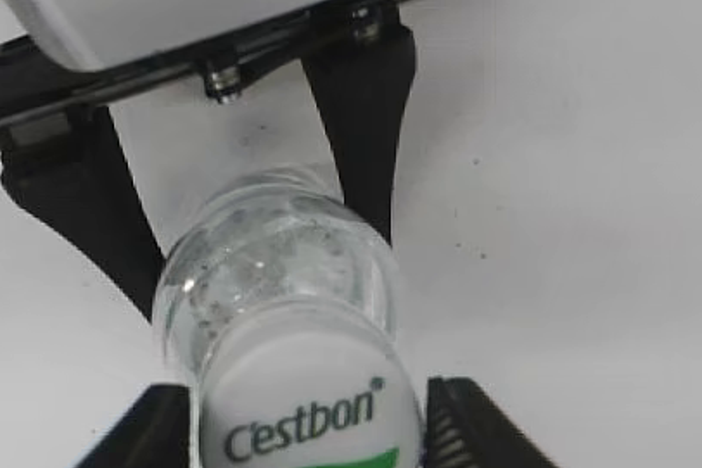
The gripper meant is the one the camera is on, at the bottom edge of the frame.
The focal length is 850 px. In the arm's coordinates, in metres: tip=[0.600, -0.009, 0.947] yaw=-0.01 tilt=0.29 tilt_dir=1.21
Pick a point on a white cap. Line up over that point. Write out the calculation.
White cap: pixel (308, 453)
Where the gripper would land: (312, 446)
Error right in the image ≈ -0.002 m
Error up in the image ≈ 0.000 m
Image right, in the arm's axes = (cos(yaw), sin(yaw)) = (cos(-0.01), sin(-0.01)) = (1.000, -0.010)
Image up, in the arm's axes = (-sin(yaw), cos(yaw)) = (0.010, 1.000)
Move = error right * image right + error up * image up = -0.002 * (1.000, -0.010) + 0.000 * (0.010, 1.000) = (-0.002, 0.000) m
Target = tip + move = (0.600, -0.009) + (-0.002, 0.000) = (0.598, -0.009) m
Distance to move = sqrt((-0.002)^2 + 0.000^2) = 0.002 m
Lined up before moving (within 0.02 m)? 0.002 < 0.02, so yes
